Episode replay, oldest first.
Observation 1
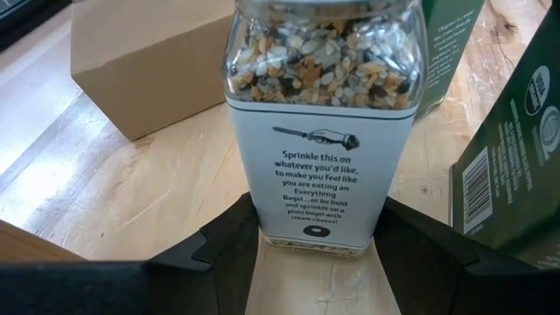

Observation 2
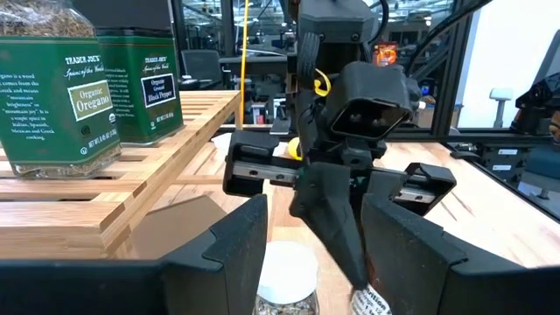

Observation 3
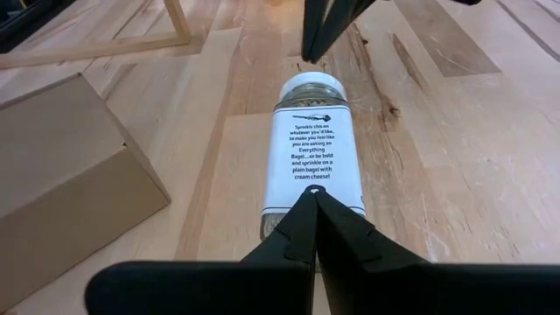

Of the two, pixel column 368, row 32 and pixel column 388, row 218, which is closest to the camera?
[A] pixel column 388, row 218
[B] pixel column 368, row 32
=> A
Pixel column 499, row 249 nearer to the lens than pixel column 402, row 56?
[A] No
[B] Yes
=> B
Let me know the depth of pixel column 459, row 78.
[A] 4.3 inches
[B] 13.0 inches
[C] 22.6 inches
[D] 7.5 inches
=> D
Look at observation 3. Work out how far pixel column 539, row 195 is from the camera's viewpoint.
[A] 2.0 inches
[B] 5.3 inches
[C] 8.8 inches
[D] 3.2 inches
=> B
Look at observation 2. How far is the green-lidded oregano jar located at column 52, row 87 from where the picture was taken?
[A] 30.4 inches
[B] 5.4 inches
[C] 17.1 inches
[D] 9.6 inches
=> B
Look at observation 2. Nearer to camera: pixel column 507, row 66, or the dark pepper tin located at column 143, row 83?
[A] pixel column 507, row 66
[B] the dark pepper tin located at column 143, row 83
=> B
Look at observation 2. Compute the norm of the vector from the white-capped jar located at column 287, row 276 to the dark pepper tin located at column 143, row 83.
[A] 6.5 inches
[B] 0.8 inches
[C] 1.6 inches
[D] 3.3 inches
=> A
